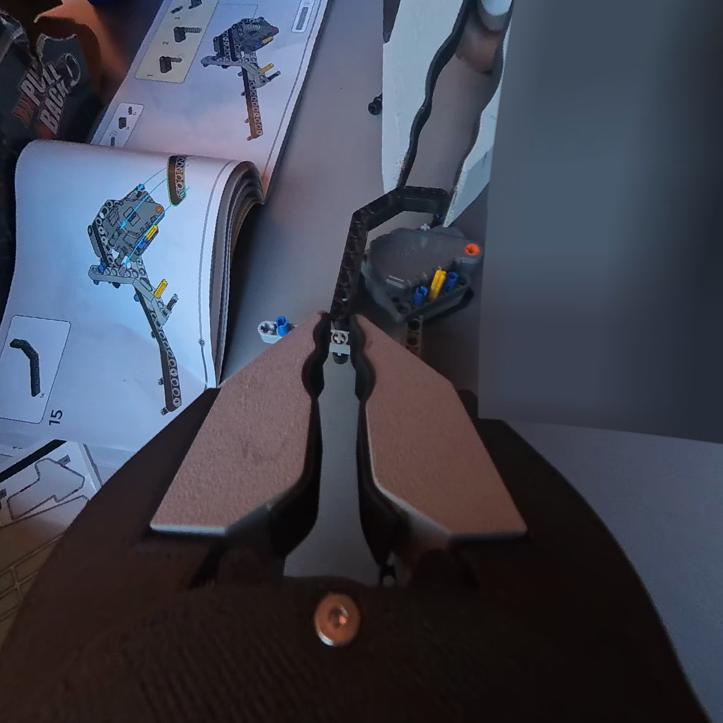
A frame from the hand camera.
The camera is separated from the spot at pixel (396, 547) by 7.3cm.
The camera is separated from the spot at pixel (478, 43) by 19.0cm.
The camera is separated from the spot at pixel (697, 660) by 15.8cm.
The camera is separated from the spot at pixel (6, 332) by 19.4cm.
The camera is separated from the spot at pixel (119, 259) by 18.3cm.
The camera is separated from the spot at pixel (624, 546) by 17.0cm.
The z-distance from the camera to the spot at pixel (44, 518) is 17.3cm.
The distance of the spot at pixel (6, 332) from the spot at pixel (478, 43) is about 28.7cm.
